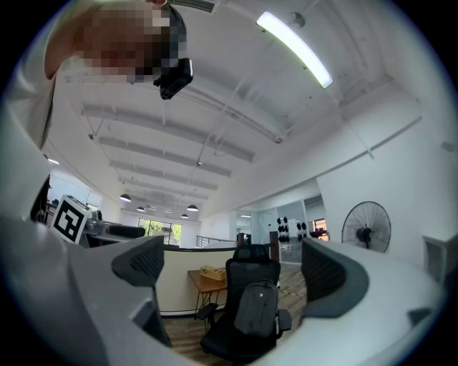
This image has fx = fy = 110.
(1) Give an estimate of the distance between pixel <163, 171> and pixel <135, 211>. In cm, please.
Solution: around 414.8cm
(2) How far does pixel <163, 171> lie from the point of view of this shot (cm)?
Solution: around 451.0cm
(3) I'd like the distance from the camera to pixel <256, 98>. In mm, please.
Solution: around 1622mm
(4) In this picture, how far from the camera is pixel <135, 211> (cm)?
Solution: around 571.9cm
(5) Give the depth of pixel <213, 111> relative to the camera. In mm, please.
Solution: around 1917mm
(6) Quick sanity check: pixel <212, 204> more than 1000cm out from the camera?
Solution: nope
